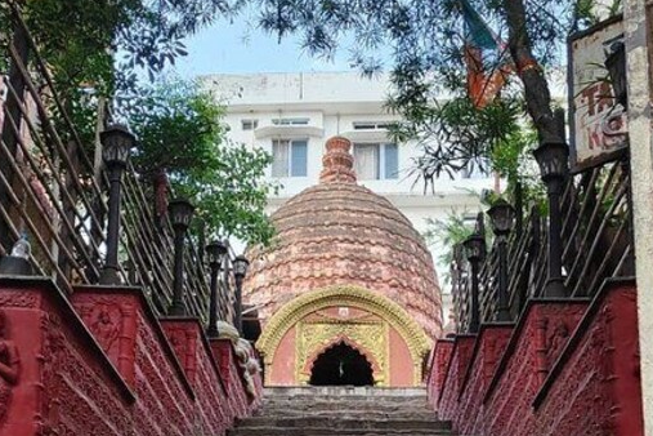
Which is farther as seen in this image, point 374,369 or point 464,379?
point 374,369

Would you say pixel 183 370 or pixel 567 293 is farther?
pixel 183 370

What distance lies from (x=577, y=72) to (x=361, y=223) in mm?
18087

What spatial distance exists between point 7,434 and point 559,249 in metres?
3.66

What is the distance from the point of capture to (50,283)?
5406mm

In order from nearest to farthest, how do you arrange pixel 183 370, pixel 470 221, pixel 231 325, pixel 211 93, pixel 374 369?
pixel 183 370 → pixel 231 325 → pixel 211 93 → pixel 374 369 → pixel 470 221

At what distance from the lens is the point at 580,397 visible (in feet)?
20.3

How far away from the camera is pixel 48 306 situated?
18.0 feet

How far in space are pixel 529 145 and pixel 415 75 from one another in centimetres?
440

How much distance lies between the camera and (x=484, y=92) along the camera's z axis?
9.62m

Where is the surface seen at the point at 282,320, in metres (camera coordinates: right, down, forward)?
(-0.67, 1.58, 21.57)

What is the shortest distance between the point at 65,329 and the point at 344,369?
58.5ft

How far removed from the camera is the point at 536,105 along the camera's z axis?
8.45 m

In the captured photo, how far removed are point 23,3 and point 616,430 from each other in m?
5.03

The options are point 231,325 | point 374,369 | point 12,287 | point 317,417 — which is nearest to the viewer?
point 12,287

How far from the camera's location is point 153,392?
8114mm

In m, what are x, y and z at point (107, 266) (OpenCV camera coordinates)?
(-1.22, 0.27, 7.80)

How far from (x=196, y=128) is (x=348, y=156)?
45.2 ft

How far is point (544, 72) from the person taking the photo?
353 inches

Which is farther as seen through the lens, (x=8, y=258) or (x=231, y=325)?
(x=231, y=325)

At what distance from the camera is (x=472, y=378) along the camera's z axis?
1044 centimetres

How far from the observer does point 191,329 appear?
33.2ft

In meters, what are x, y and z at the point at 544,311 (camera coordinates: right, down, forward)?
(1.19, 0.51, 7.66)
